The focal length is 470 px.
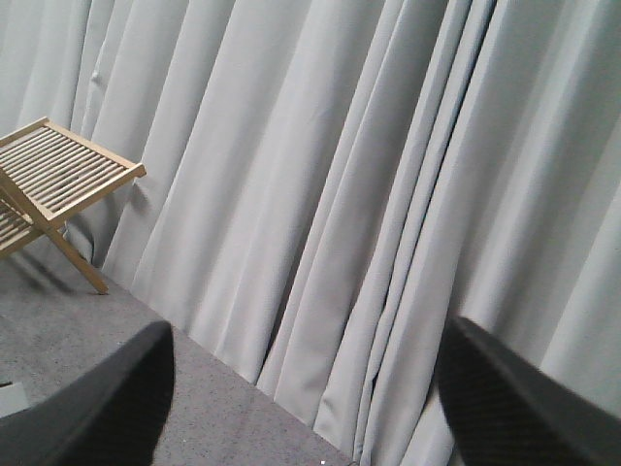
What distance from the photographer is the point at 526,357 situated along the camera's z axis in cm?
61.4

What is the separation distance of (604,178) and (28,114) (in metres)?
1.295

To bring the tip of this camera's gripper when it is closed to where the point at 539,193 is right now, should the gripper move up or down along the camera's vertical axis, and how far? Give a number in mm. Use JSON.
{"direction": "up", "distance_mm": 68}

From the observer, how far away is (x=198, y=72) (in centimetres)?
94.7

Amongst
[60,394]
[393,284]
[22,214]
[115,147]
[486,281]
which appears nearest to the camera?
[60,394]

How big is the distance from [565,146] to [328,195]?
0.331 metres

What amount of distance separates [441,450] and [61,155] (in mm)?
945

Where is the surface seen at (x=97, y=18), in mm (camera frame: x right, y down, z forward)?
(-507, -477, 1123)

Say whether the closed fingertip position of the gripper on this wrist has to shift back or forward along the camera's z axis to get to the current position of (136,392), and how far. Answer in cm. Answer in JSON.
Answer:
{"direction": "back", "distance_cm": 2.9}

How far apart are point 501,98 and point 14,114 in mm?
1230

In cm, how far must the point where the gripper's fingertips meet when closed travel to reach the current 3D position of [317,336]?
65.6

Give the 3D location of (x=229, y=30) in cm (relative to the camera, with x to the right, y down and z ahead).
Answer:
(-15.7, -35.5, 88.5)

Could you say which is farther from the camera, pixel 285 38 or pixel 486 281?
pixel 285 38

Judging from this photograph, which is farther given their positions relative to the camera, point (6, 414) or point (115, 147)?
point (115, 147)

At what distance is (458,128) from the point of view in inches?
24.87

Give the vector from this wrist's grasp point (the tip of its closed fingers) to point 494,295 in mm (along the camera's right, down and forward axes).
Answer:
(227, 60, 487)

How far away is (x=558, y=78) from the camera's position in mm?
599

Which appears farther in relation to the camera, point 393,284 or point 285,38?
point 285,38

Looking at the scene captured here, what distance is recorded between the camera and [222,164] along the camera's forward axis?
897mm

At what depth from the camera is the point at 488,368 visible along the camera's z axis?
90 mm

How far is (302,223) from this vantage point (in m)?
0.809

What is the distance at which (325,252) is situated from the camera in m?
0.741

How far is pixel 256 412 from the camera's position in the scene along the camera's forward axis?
0.744 metres

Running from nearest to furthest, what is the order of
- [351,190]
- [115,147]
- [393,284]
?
1. [393,284]
2. [351,190]
3. [115,147]

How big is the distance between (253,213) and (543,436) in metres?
0.820

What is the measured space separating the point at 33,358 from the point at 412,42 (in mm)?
709

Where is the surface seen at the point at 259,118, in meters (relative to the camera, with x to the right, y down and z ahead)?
(-0.102, -0.194, 0.887)
